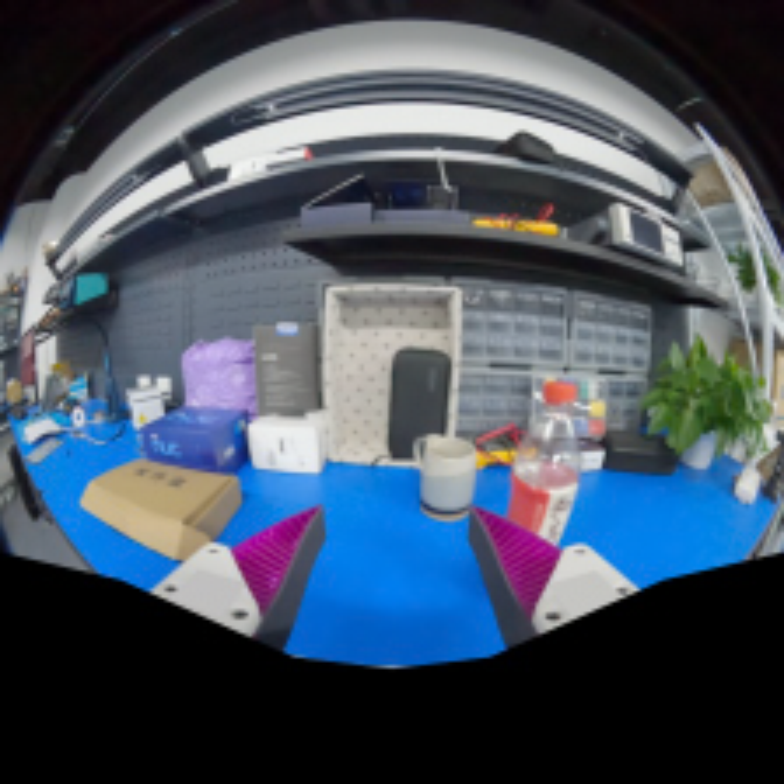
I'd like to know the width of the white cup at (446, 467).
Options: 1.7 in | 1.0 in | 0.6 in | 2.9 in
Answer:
2.9 in
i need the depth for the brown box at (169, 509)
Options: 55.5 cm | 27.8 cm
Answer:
27.8 cm
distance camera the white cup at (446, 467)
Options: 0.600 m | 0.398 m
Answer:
0.398 m
